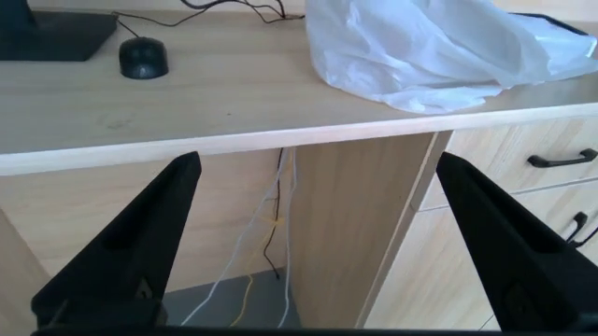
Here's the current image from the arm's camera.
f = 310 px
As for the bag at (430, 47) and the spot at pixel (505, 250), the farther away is the bag at (430, 47).
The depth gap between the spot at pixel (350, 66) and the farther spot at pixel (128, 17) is twenty centimetres.
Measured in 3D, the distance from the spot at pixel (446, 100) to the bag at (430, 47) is six centimetres.
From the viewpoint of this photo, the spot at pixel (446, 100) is thirty-two centimetres away.
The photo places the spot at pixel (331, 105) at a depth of thirty-one centimetres.
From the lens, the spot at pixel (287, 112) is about thirty centimetres away.
